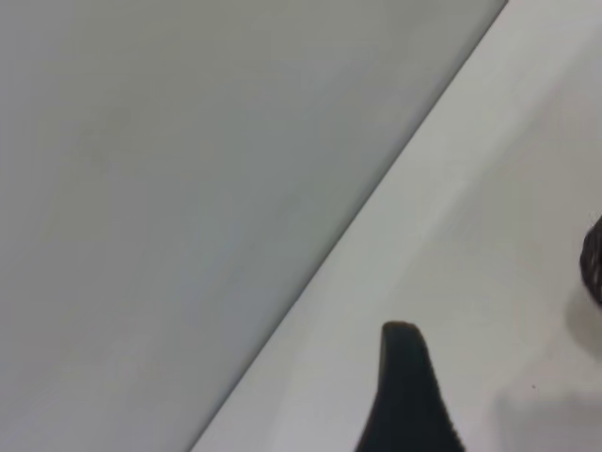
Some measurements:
- how far away is pixel 248,135 from the camera in this shot
[1] 566 millimetres
[2] 358 millimetres
- [1] 566 millimetres
- Is pixel 90,67 nearer to the camera than pixel 491,127, or the other way round?
[1] pixel 90,67
[2] pixel 491,127
- [1] pixel 90,67
- What is the true 3D distance from pixel 491,127 to pixel 51,200?
[1] 439 millimetres
[2] 621 millimetres
- [1] 439 millimetres
- Which is farther from the spot the photo was taken from, pixel 578,348 or pixel 164,308?
[1] pixel 578,348
[2] pixel 164,308
- [2] pixel 164,308
- is pixel 433,314 behind pixel 51,200 depth-wise
[1] Yes
[2] No
- [1] Yes
